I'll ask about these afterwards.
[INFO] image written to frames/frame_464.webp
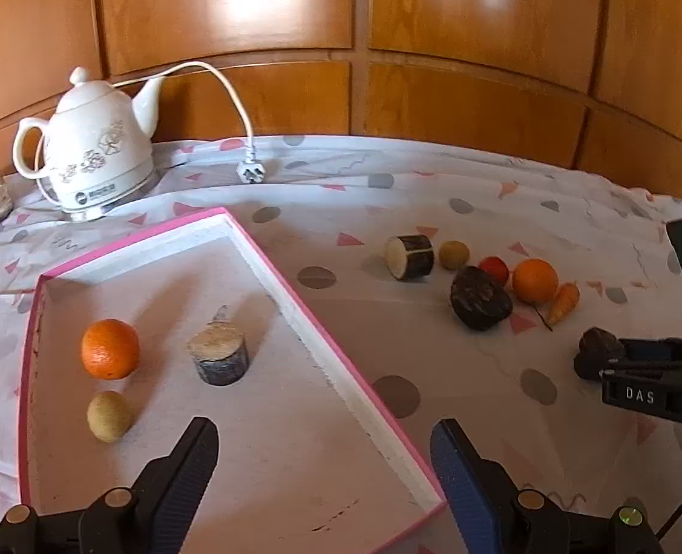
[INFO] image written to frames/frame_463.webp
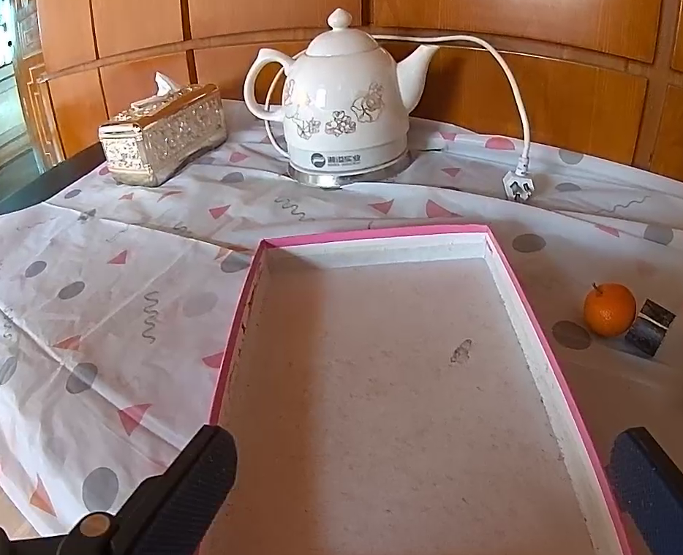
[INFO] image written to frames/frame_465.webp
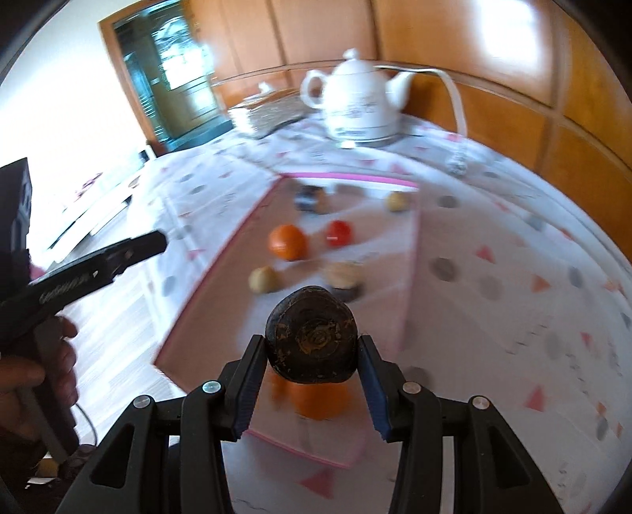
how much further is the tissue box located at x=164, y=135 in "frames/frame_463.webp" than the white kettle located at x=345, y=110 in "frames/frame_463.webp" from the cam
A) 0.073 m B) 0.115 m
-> B)
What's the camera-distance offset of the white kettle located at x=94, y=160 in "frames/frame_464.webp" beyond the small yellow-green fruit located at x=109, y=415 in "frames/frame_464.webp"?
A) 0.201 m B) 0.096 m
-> A)
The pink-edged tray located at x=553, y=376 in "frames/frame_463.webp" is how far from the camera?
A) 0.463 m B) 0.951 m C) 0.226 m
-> C)
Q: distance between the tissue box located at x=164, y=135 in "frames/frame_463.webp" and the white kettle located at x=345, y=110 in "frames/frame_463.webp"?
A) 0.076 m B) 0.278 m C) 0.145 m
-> B)
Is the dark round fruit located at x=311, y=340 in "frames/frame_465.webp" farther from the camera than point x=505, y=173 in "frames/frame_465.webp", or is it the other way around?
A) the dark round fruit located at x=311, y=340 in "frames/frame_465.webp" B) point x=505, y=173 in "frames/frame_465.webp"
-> B)
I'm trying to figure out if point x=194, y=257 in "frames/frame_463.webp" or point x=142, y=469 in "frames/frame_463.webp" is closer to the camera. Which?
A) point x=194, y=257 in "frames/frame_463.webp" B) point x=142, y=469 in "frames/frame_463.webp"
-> B)
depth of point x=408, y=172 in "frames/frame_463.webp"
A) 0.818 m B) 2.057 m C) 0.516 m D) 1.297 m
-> C)
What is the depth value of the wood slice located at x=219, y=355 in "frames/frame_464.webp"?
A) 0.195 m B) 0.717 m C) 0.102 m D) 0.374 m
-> A)
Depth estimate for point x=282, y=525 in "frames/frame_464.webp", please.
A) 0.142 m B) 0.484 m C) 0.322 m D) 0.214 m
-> A)
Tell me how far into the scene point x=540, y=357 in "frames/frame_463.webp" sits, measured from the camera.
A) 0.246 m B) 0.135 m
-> A)
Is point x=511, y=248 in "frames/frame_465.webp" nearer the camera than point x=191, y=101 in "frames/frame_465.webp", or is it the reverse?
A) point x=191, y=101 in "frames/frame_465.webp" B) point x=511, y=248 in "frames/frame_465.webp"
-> B)
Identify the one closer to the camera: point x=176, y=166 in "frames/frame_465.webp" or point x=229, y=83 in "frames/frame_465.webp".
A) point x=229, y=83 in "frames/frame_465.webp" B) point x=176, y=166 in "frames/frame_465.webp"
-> B)
